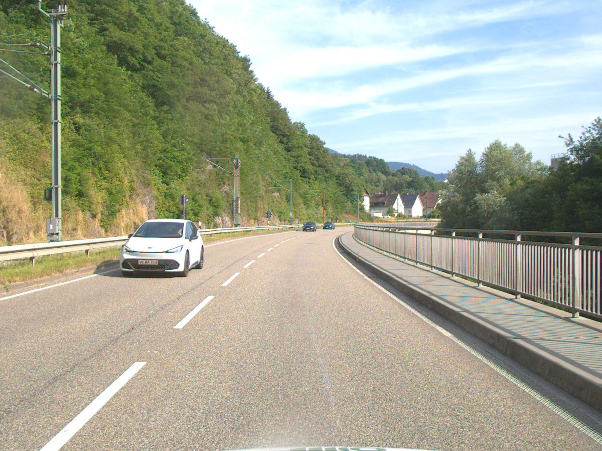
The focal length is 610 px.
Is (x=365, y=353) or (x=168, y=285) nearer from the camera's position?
(x=365, y=353)

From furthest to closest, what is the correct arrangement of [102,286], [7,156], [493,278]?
[7,156], [102,286], [493,278]

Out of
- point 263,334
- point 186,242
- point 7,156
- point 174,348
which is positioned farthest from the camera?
point 7,156

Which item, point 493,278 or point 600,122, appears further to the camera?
point 600,122

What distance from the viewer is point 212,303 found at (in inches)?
452

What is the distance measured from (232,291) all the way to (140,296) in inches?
78.8

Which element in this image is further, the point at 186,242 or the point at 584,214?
the point at 584,214

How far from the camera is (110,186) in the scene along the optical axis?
4814 centimetres

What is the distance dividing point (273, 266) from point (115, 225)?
98.6ft

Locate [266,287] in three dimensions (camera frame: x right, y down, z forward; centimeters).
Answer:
(-80, 140, 1431)

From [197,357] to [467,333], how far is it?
3.95 meters

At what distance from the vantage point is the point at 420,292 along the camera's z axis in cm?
1255

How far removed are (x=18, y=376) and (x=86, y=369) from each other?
63cm

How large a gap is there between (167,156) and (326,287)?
190ft

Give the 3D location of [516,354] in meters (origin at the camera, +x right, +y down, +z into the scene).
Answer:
(2.55, 1.46, 7.19)

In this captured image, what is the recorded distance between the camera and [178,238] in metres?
17.8

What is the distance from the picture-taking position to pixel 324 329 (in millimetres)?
8719

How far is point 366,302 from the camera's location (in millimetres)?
11992

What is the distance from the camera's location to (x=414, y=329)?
902 centimetres

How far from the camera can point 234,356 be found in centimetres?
700

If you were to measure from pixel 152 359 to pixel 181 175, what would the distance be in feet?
216

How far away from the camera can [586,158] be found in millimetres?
64488

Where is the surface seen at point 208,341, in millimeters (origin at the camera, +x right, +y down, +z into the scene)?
(-1192, 1419, 7814)
